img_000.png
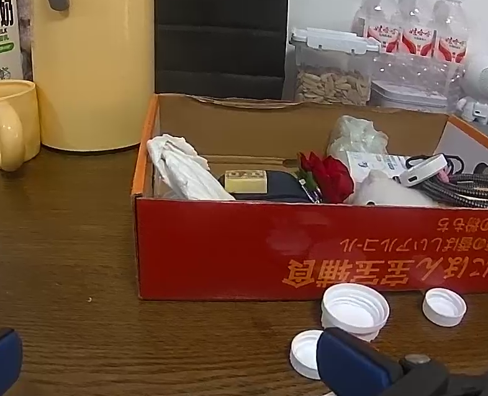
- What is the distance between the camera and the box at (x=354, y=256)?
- 0.274m.
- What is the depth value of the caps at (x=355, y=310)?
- 0.259m.
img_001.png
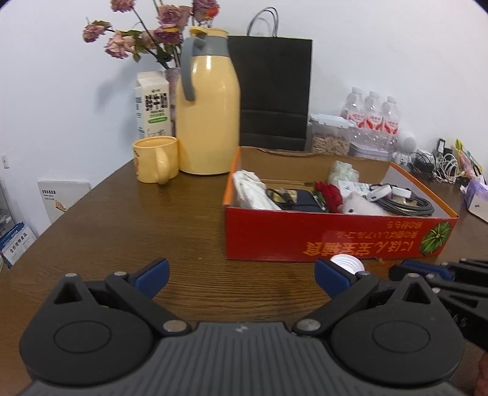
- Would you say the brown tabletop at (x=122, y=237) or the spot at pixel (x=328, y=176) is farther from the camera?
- The spot at pixel (x=328, y=176).
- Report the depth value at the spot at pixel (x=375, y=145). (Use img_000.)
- 0.439m.
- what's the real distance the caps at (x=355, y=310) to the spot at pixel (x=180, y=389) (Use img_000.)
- 0.110m.
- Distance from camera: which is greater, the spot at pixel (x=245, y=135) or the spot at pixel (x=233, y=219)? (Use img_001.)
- The spot at pixel (x=245, y=135).
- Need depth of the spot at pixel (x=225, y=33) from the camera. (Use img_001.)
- 0.374m.
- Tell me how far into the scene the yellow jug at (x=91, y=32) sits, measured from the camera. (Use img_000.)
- 0.431m.
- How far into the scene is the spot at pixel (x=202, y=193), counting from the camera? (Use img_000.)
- 0.268m.
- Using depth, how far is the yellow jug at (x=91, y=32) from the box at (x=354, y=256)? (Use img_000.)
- 0.336m.
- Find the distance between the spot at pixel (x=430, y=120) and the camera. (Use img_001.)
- 0.574m.
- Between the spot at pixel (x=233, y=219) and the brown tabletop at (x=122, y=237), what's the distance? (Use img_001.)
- 0.170m.
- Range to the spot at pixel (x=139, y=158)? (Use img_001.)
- 0.411m.
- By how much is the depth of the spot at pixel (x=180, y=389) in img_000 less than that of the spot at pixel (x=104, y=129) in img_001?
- 0.484m.
